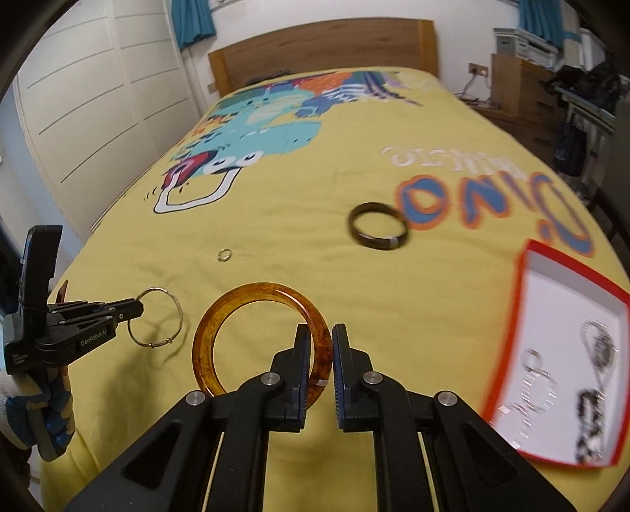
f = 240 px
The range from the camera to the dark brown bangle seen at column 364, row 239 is 26.2 cm.
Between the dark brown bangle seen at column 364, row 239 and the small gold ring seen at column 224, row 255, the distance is 17.6 cm.
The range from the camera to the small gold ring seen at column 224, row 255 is 29.8 cm.
